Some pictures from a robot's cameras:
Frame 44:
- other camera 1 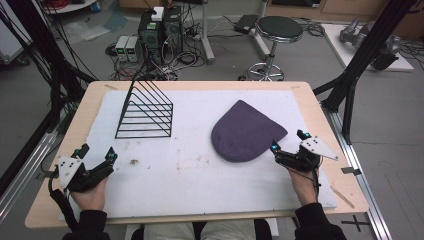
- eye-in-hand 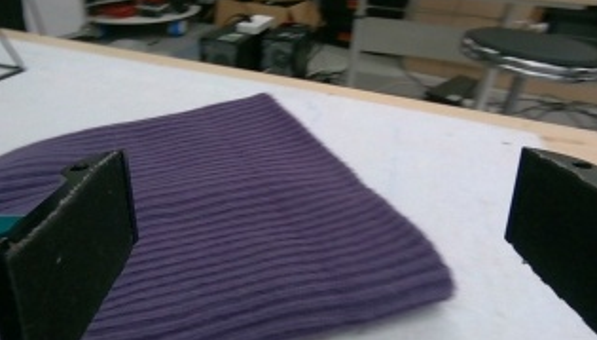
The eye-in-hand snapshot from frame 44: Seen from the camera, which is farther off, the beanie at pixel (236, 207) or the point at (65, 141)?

The point at (65, 141).

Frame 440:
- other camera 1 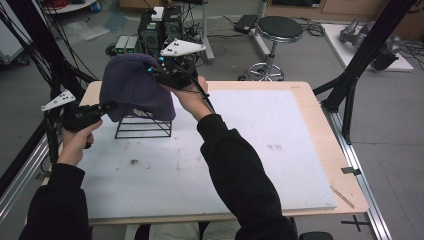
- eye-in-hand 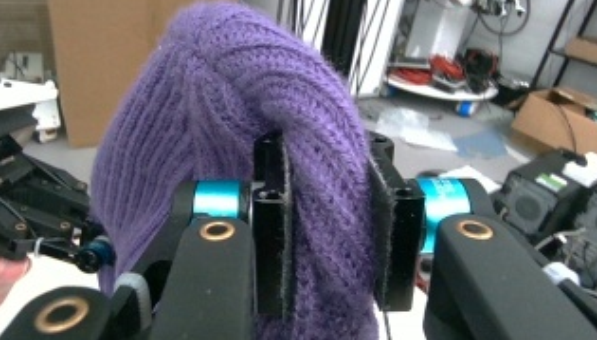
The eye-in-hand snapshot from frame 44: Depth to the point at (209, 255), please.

About 0.195 m.

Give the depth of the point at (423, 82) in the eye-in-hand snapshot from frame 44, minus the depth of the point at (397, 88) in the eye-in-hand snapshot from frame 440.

-0.479 m.

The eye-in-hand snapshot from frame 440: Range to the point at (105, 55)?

About 1.559 m.

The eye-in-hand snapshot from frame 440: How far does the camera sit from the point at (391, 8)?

About 2.123 m.

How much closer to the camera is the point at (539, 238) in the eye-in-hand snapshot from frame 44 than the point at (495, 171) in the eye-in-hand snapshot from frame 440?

2.031 m.

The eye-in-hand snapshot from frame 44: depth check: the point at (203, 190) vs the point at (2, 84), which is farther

The point at (2, 84).

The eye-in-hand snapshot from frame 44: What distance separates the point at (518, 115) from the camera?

About 2.093 m.

